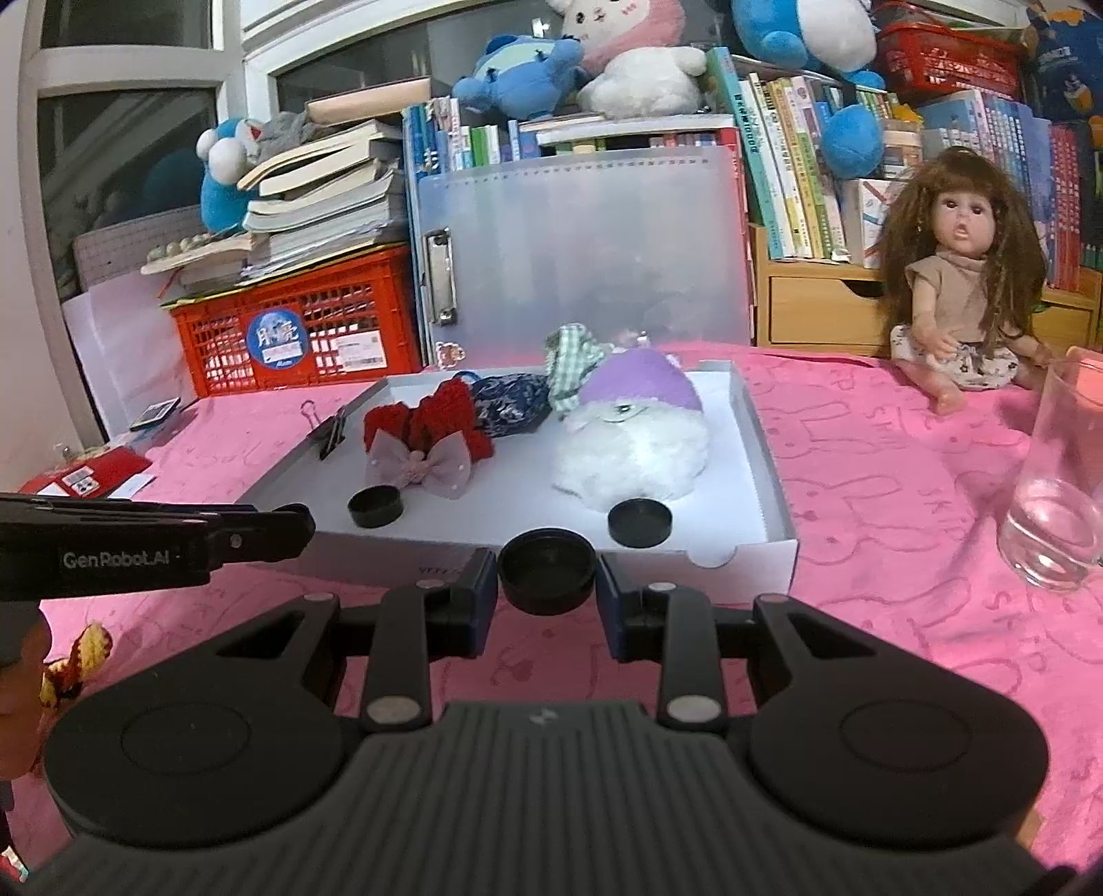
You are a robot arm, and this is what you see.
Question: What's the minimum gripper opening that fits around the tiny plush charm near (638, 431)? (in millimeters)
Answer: Roughly 85 millimeters.

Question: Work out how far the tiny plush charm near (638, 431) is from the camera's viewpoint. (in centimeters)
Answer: It's about 28.3 centimeters away.

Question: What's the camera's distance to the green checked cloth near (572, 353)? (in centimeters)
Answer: 34.2 centimeters from the camera.

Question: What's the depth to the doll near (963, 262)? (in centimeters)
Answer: Depth: 33.5 centimeters.

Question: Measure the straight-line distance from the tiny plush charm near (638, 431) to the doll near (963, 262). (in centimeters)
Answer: I get 37.2 centimeters.

